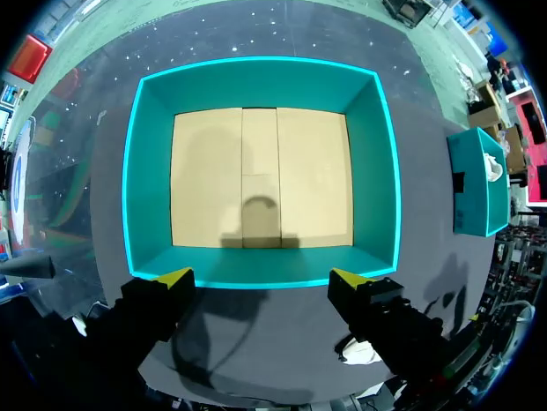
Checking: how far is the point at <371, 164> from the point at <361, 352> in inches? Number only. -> 16.4
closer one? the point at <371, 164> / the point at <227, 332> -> point at <371, 164>
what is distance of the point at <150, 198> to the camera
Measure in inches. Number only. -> 10.0
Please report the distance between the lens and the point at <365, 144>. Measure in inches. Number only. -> 11.0
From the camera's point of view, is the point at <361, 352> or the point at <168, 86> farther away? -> point at <361, 352>
